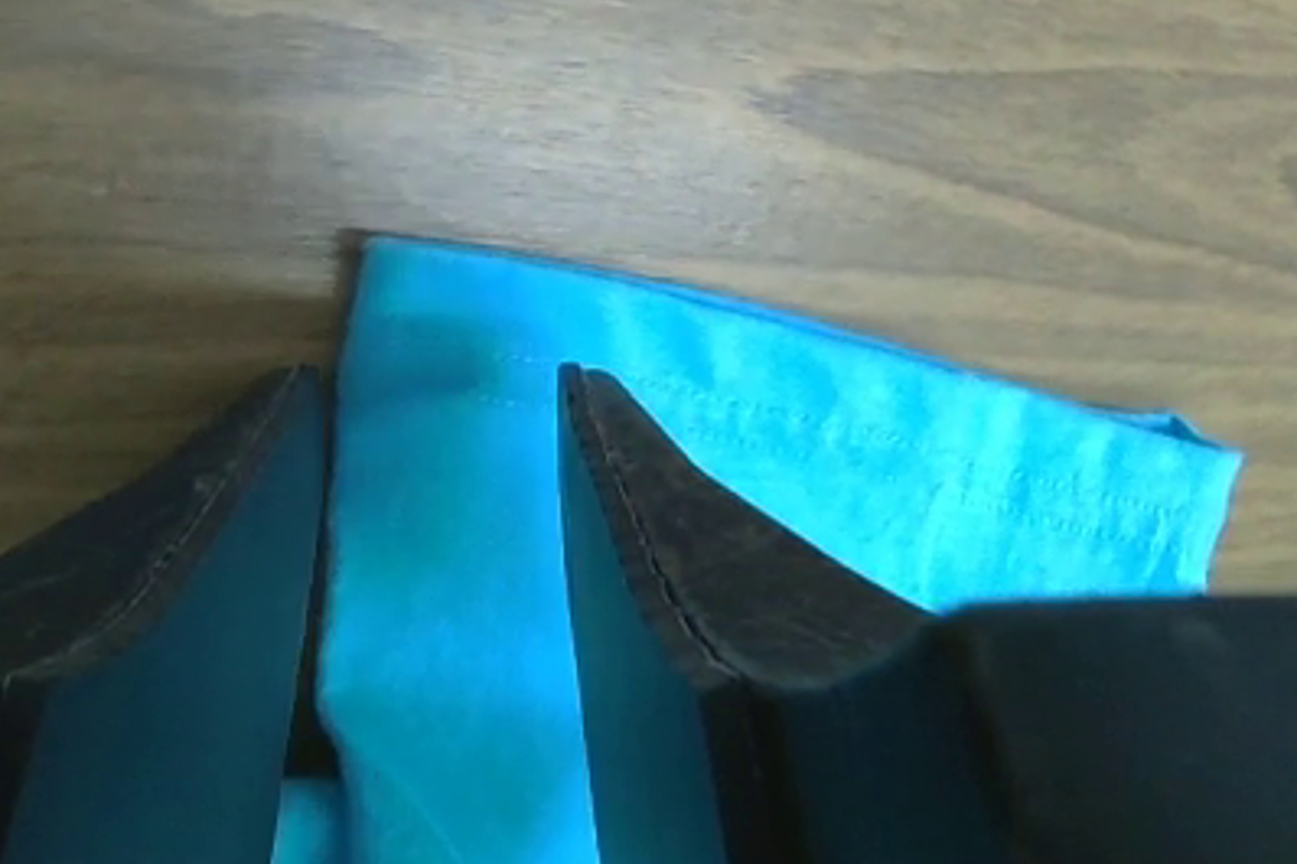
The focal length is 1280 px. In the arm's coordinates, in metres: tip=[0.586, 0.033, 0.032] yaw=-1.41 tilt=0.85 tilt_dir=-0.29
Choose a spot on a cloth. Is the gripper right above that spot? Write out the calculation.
Cloth: at (982, 490)
Where the gripper would land: (421, 379)
Gap right in the image ≈ 0.095 m
Gap up in the image ≈ -0.030 m
Image right, in the arm's axes = (cos(yaw), sin(yaw)) = (cos(-1.41), sin(-1.41)) = (0.160, -0.987)
Image up, in the arm's axes = (-sin(yaw), cos(yaw)) = (0.987, 0.160)
Move = gap right · image right + gap up · image up = 0.095 · (0.160, -0.987) + (-0.030) · (0.987, 0.160) = (-0.014, -0.099) m
New position = tip + move = (0.586, 0.033) + (-0.014, -0.099) = (0.572, -0.066) m
Distance to move = √((-0.014)² + (-0.099)²) = 0.100 m
Lined up (within 0.02 m)? 0.100 ≥ 0.02, so no
